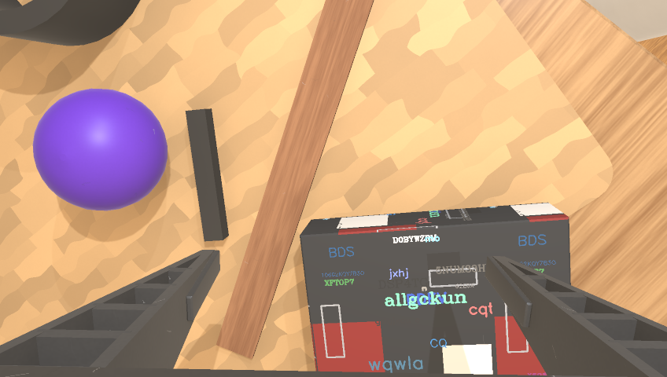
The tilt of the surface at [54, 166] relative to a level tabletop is 12 degrees.
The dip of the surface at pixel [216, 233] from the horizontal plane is 0 degrees.
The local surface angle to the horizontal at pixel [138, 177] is 64 degrees.
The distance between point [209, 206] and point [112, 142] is 0.062 m.
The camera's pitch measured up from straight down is 13 degrees.
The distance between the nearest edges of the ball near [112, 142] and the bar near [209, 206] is 0.011 m.
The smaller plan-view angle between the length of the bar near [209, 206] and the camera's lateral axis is 84 degrees.
